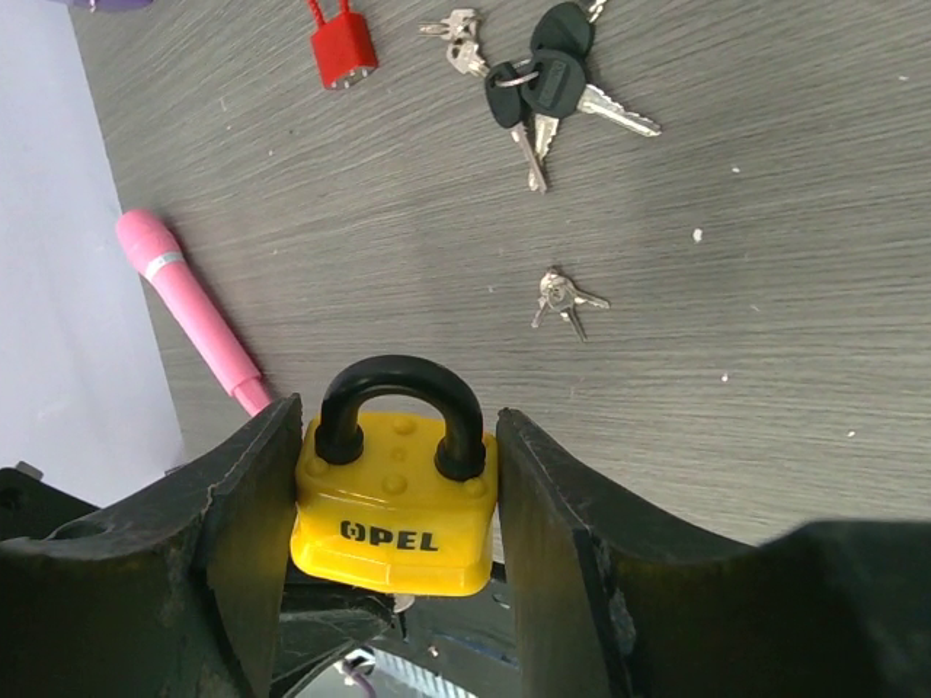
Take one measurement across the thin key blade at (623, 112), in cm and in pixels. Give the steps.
Physical size ≈ 3.5 cm
Opposite edges: (582, 97), (660, 126)
Size in pixels = √((660 − 582)² + (126 − 97)²) = 83 px
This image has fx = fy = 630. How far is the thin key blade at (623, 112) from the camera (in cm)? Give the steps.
Distance = focal length × physical size ÷ size in pixels = 630 × 3.5 ÷ 83 = 26.6 cm
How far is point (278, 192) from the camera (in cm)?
45.9
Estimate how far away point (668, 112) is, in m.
0.257
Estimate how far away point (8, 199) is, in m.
0.654
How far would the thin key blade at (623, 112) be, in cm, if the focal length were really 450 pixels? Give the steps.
Distance = focal length × physical size ÷ size in pixels = 450 × 3.5 ÷ 83 = 19.0 cm
